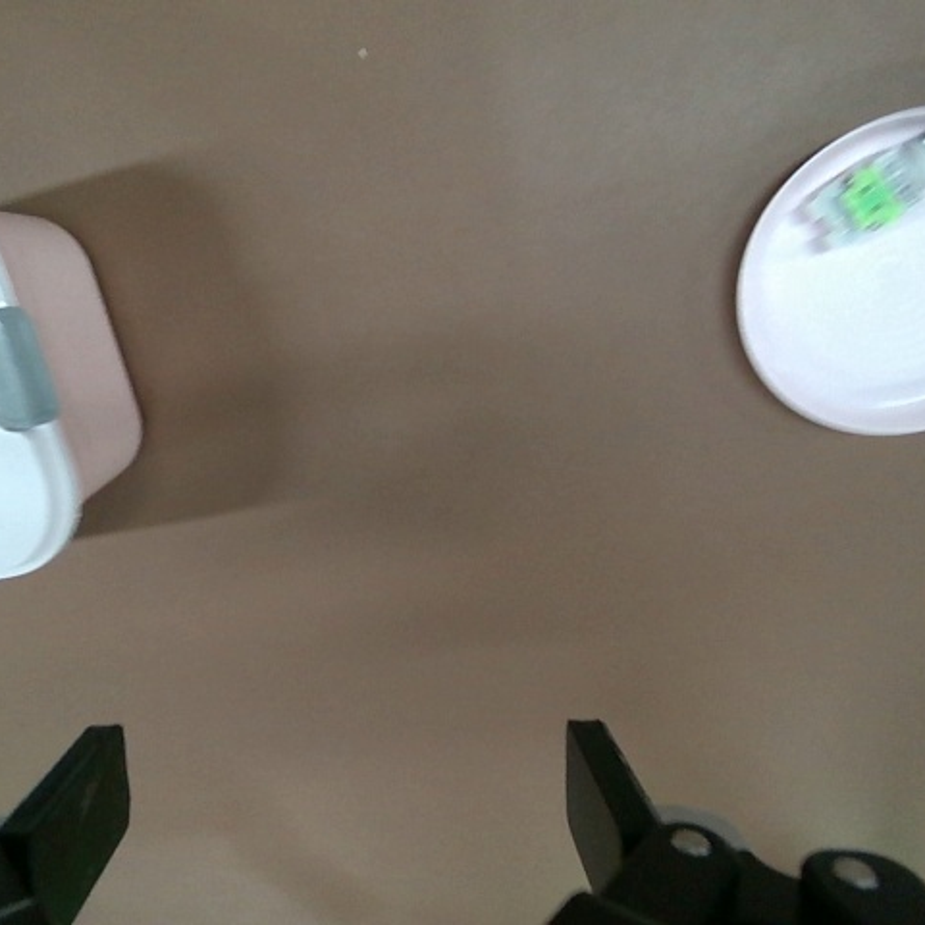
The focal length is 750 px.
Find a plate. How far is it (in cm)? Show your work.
Position in the image: (877, 336)
Edges: (872, 122), (872, 434)
Size in the image = 434 - 122 = 312 px
True size ≈ 18.1 cm
Depth = focal length * true size / size in the image = 750 * 18.1 / 312 = 43.5 cm
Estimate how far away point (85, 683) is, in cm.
65.9
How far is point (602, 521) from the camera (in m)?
0.525
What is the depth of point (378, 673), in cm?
59.8
